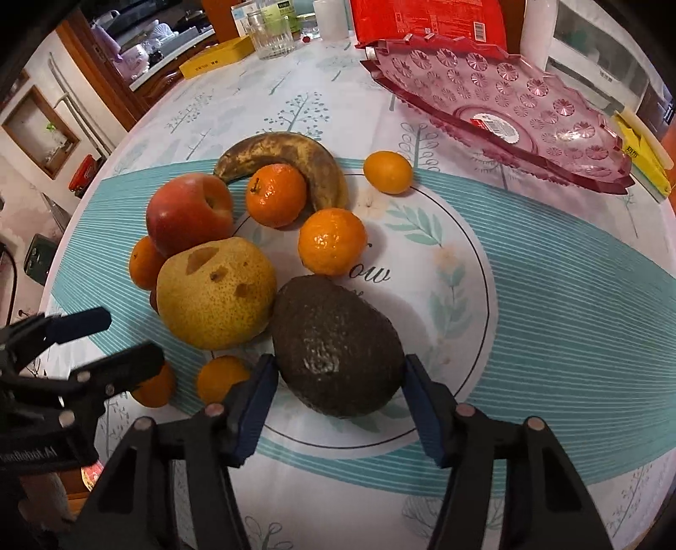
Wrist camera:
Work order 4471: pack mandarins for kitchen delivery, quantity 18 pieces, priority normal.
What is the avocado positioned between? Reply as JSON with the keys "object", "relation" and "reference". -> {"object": "avocado", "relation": "between", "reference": "gripper fingers"}
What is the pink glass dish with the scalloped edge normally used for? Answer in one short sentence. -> It is normally used for holding or serving food such as fruit.
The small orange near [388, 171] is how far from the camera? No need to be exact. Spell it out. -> Sixteen centimetres.
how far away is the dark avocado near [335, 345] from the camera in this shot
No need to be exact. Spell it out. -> Ten centimetres.
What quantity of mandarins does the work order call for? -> 18 pieces
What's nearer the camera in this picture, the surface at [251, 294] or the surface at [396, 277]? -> The surface at [251, 294].
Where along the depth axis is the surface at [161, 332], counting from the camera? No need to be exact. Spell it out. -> Seventeen centimetres.
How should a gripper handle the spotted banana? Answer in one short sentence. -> Grip it gently around the middle, because a ripe banana bruises and squashes easily.
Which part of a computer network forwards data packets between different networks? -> A router
